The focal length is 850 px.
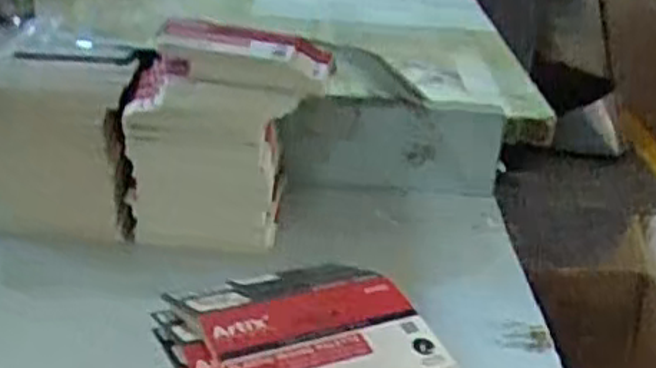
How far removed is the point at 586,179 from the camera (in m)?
2.364

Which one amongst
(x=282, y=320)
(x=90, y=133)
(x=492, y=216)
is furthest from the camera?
(x=492, y=216)

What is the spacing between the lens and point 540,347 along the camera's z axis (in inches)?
22.30

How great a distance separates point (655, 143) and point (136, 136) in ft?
7.144

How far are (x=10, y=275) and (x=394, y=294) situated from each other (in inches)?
12.21

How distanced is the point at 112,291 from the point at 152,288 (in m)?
0.027

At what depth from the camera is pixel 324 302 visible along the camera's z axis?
0.405 meters

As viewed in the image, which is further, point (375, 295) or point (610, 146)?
point (610, 146)

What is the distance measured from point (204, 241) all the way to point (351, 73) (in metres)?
0.232

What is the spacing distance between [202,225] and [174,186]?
3.7 cm

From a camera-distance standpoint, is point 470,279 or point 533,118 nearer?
point 470,279

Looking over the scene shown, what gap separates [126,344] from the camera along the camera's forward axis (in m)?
0.540

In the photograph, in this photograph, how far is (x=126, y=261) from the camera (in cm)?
64.1

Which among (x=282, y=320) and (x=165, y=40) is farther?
(x=165, y=40)

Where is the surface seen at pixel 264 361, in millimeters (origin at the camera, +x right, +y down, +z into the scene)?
(-27, 76, 362)

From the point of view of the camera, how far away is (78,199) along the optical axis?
2.148 ft

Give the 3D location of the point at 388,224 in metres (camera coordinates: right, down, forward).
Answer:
(0.052, 0.034, 0.721)

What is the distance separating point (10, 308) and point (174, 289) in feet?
0.355

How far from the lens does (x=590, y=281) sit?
0.846 metres

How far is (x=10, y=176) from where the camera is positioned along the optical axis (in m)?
0.652

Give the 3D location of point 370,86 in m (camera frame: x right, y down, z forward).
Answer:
(0.040, -0.092, 0.809)

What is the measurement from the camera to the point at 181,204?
2.113 feet

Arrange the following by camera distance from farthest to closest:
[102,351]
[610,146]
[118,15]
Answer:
1. [610,146]
2. [118,15]
3. [102,351]
